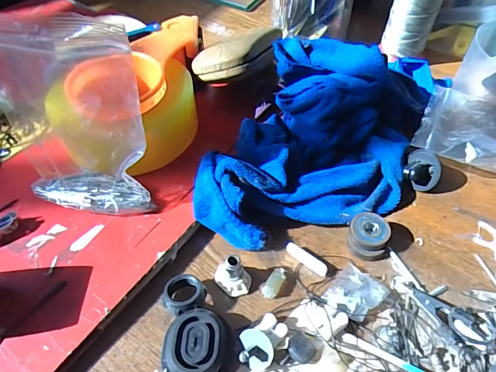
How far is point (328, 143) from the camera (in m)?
0.301
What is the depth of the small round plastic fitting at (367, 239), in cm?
29.2
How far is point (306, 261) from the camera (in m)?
0.282
